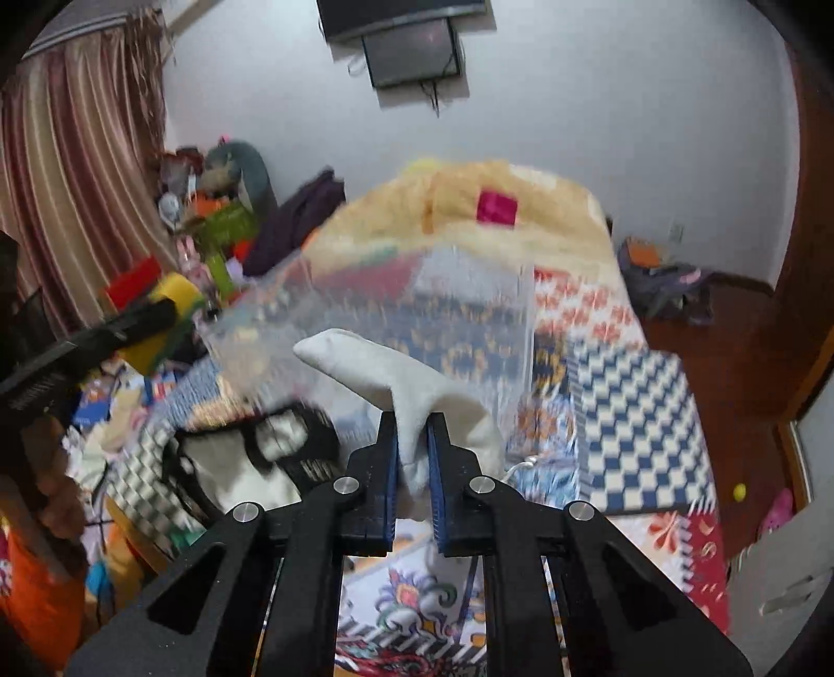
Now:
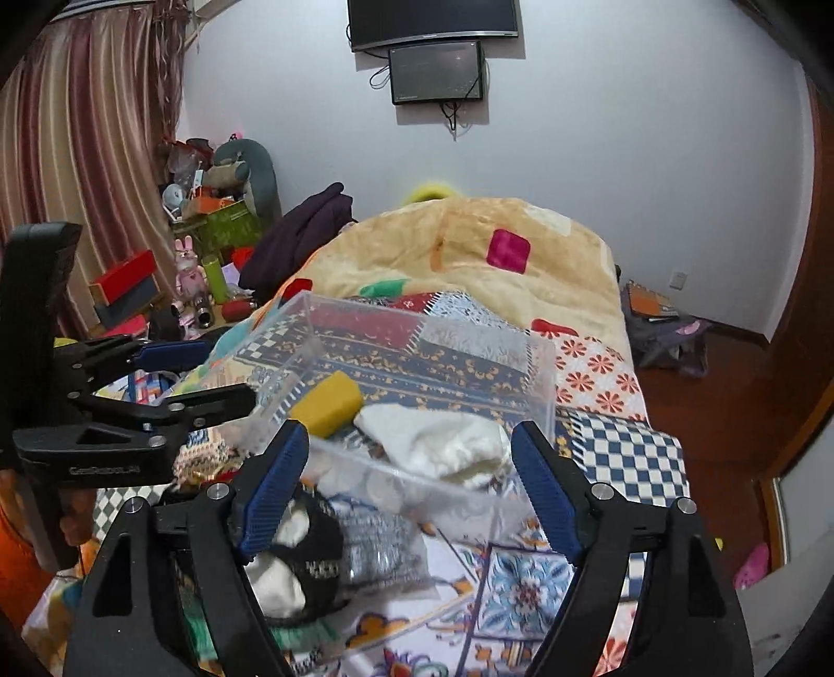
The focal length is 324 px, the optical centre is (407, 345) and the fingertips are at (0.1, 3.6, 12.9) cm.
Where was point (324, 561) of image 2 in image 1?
[318, 460]
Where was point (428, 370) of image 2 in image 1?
[423, 314]
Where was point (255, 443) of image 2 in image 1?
[262, 387]
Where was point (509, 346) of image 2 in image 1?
[501, 286]
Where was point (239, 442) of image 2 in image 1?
[248, 389]
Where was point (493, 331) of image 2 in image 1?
[485, 275]
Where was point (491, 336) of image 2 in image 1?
[483, 279]
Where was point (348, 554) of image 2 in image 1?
[345, 464]
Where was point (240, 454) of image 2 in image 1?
[249, 400]
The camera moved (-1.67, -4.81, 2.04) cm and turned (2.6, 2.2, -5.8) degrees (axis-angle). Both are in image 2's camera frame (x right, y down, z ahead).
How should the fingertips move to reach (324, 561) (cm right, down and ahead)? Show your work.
In image 1: (318, 460)
Lens distortion: too large to triangulate
Depth by eye ≈ 13.8 cm
Right of the camera ≈ -4.4 cm
Down from the camera ≈ 11.4 cm
From the fingertips = (right, down, depth) - fingertips = (-4.4, 11.4, 13.8) - (0.1, 3.6, 12.9) = (-4.5, 7.8, 0.9) cm
Between the fingers? no
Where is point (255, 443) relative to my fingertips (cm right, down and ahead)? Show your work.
In image 1: (262, 387)
Lens distortion: too large to triangulate
Depth by eye ≈ 23.9 cm
Right of the camera ≈ -12.7 cm
Down from the camera ≈ 8.1 cm
From the fingertips = (right, down, depth) - fingertips = (-12.7, 8.1, 23.9) - (0.1, 3.6, 12.9) = (-12.8, 4.5, 11.0) cm
Between the fingers? no
